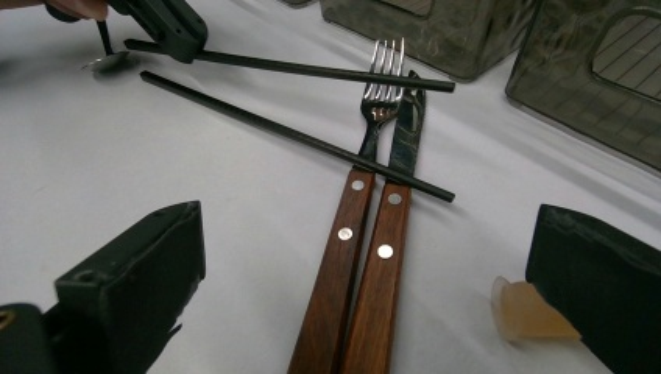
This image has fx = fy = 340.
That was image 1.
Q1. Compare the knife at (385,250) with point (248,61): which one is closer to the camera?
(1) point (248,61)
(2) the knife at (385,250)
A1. (2)

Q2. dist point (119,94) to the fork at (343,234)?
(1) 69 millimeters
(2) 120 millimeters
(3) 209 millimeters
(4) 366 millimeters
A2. (3)

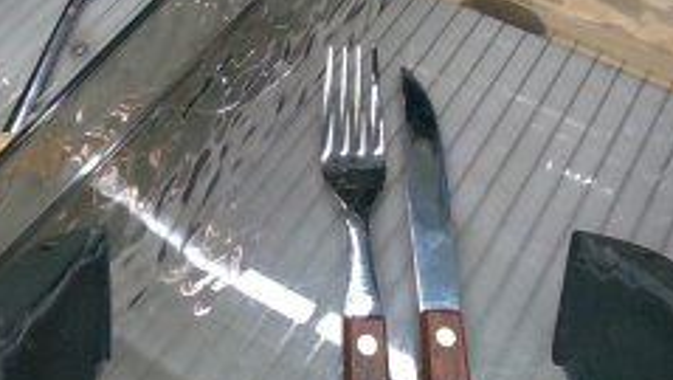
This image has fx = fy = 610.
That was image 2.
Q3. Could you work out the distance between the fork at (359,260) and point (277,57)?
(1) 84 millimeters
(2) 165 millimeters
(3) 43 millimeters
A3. (1)

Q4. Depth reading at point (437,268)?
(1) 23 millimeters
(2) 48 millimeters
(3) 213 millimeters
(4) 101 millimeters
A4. (3)

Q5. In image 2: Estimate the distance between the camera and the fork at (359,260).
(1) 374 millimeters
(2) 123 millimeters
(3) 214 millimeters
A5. (3)

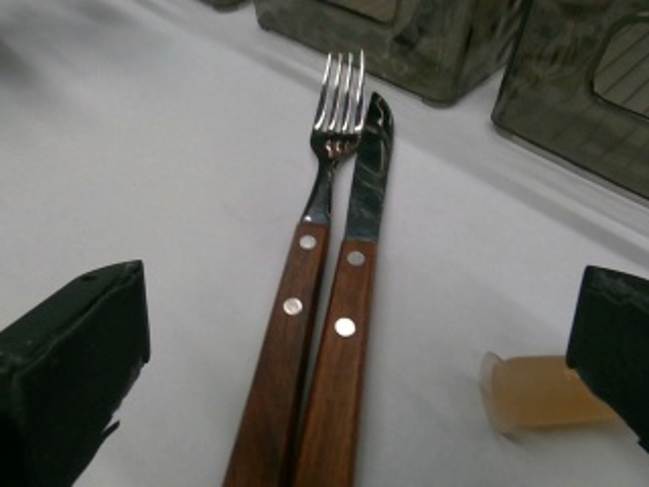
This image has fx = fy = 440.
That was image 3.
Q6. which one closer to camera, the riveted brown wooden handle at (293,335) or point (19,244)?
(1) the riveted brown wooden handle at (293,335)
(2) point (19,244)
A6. (1)

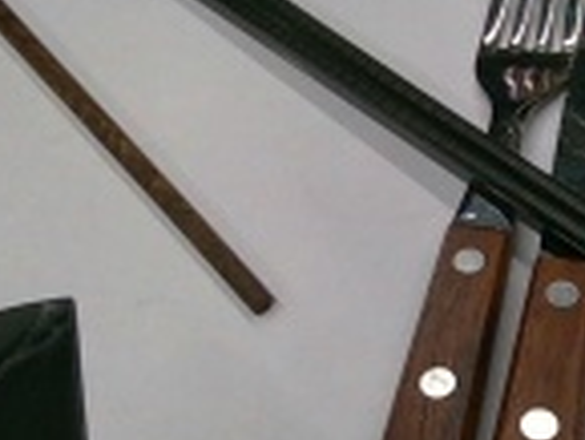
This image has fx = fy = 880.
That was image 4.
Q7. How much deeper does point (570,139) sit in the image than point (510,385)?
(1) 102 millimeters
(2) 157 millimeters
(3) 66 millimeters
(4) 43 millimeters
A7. (4)

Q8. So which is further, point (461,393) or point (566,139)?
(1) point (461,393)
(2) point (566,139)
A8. (2)

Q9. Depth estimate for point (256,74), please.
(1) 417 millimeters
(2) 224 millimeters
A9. (2)

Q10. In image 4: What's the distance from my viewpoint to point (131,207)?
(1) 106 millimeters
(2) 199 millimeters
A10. (2)

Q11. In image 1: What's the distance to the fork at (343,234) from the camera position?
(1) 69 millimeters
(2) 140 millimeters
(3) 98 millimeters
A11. (2)

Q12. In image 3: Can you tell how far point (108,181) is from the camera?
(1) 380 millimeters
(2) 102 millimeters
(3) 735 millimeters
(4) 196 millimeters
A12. (4)

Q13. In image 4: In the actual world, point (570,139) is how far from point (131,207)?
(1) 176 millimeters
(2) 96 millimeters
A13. (2)

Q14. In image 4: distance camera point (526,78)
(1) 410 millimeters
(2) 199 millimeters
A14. (2)

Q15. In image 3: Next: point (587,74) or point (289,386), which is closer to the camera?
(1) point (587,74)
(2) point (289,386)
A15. (2)

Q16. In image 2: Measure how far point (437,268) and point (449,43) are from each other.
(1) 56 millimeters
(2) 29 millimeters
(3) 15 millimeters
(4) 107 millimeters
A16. (4)

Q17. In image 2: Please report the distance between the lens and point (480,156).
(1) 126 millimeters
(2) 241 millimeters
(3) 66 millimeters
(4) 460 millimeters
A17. (2)

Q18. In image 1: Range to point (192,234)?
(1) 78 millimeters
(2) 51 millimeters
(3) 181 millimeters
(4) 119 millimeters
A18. (1)

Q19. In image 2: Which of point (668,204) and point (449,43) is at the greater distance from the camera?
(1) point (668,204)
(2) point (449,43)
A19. (2)

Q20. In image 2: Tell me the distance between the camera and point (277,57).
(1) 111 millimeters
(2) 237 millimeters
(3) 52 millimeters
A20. (2)

